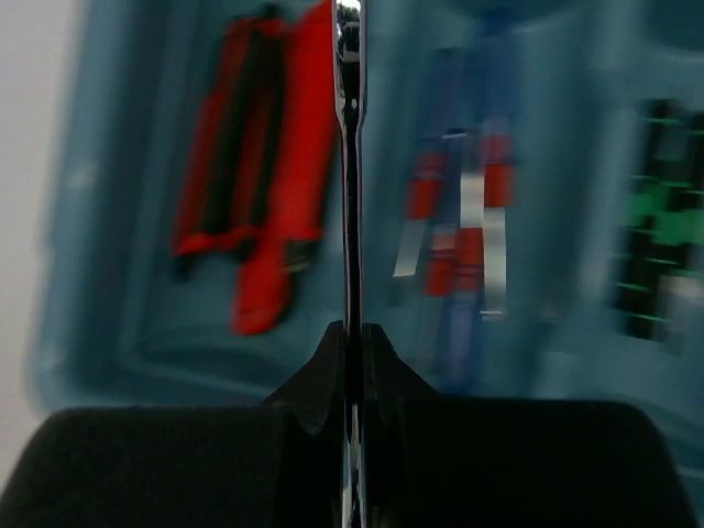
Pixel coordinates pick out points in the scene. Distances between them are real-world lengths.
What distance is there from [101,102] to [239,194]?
0.079m

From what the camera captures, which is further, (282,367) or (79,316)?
(282,367)

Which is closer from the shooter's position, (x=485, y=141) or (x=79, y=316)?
(x=79, y=316)

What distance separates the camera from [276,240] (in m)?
0.250

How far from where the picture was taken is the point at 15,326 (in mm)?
292

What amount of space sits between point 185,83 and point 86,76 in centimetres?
6.5

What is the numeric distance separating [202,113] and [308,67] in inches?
2.69

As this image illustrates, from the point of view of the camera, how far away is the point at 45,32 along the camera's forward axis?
11.48 inches

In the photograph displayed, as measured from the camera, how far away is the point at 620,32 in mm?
248

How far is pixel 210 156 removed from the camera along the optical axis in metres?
0.249

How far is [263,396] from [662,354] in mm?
234

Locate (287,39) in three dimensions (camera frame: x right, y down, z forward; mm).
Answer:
(-41, -133, 251)

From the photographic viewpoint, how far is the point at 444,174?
261 millimetres

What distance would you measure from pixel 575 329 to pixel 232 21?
278mm

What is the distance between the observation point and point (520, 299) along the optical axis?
257 millimetres

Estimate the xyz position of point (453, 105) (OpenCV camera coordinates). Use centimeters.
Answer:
(5.8, -9.8, 26.1)

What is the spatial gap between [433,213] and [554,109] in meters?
0.093

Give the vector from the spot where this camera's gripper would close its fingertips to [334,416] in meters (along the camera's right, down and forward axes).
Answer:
(-0.002, 0.003, -0.072)

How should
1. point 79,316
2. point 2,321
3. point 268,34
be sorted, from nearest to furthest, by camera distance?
point 79,316
point 268,34
point 2,321

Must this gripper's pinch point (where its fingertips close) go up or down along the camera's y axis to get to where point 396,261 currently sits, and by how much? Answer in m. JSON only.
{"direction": "up", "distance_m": 0.027}

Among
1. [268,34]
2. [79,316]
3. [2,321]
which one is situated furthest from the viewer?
[2,321]

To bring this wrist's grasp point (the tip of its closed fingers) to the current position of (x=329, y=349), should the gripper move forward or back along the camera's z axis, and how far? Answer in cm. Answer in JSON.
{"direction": "back", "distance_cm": 3.2}

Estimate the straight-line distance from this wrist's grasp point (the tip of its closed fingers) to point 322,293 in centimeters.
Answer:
10.8

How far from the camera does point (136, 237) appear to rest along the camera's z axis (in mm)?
248

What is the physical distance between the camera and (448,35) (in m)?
0.259

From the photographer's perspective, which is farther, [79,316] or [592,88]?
[592,88]

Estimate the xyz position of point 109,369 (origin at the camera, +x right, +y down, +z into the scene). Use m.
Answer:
(-0.135, 0.056, 0.234)
